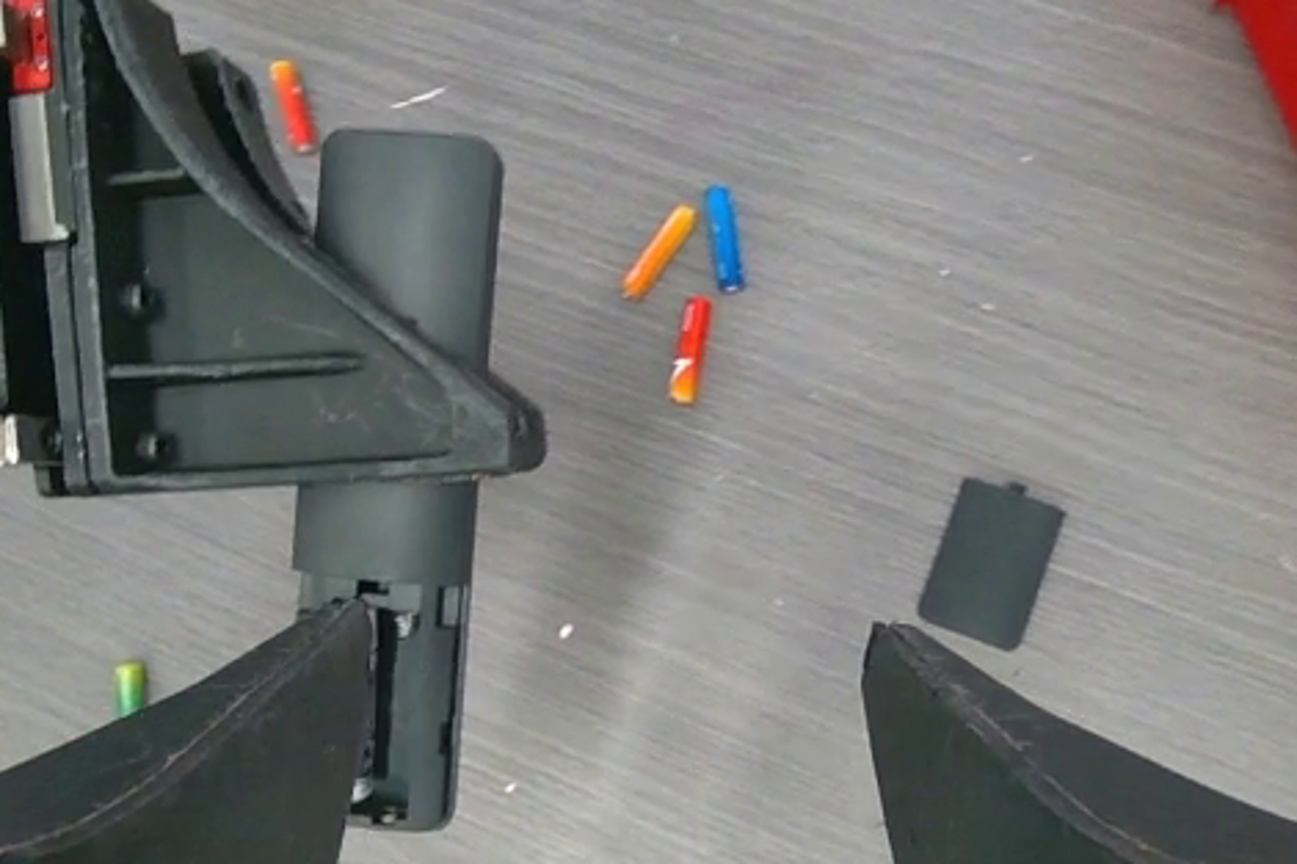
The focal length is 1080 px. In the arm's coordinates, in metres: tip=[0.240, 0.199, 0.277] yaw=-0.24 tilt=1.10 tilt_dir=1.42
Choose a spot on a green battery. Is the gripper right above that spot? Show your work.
Green battery: pixel (128, 674)
Spot straight below the gripper: (736, 706)
Error right in the picture ≈ -0.239 m
Error up in the picture ≈ 0.010 m
Picture right, in the arm's axes = (cos(yaw), sin(yaw)) = (cos(-0.24), sin(-0.24)) = (0.971, -0.238)
Picture up, in the arm's axes = (-sin(yaw), cos(yaw)) = (0.238, 0.971)
Move = error right × picture right + error up × picture up = -0.239 × (0.971, -0.238) + 0.010 × (0.238, 0.971) = (-0.230, 0.067) m
Target = tip + move = (0.240, 0.199) + (-0.230, 0.067) = (0.010, 0.266) m
Distance to move = √((-0.230)² + 0.067²) = 0.240 m
Lined up (within 0.02 m)? 0.240 ≥ 0.02, so no
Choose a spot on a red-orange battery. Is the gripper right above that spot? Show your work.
Red-orange battery: pixel (694, 335)
Spot straight below the gripper: (736, 706)
Error right in the picture ≈ -0.014 m
Error up in the picture ≈ 0.142 m
Picture right, in the arm's axes = (cos(yaw), sin(yaw)) = (cos(-0.24), sin(-0.24)) = (0.971, -0.238)
Picture up, in the arm's axes = (-sin(yaw), cos(yaw)) = (0.238, 0.971)
Move = error right × picture right + error up × picture up = -0.014 × (0.971, -0.238) + 0.142 × (0.238, 0.971) = (0.020, 0.141) m
Target = tip + move = (0.240, 0.199) + (0.020, 0.141) = (0.260, 0.340) m
Distance to move = √(0.020² + 0.141²) = 0.142 m
Lined up (within 0.02 m)? 0.142 ≥ 0.02, so no
